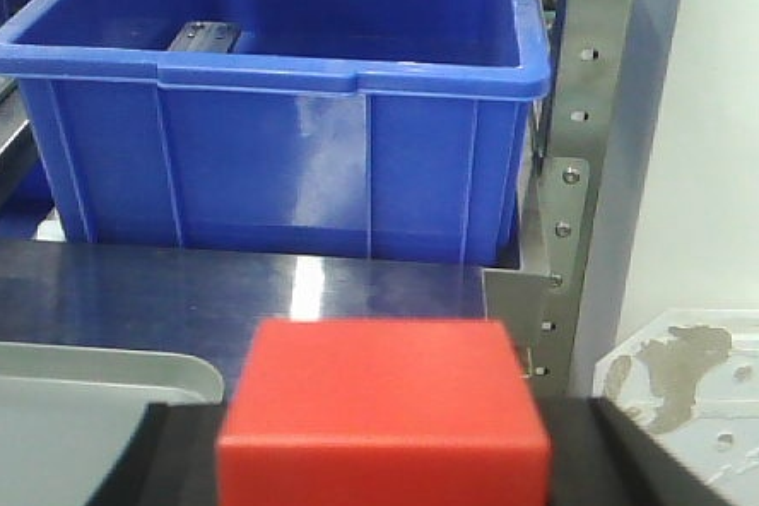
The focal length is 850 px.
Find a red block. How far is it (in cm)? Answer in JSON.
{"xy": [385, 452], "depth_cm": 7.9}
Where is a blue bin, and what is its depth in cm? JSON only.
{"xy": [359, 127], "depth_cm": 53.3}
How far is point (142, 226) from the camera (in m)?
0.59
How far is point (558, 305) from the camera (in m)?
0.72
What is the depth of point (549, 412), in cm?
10.2
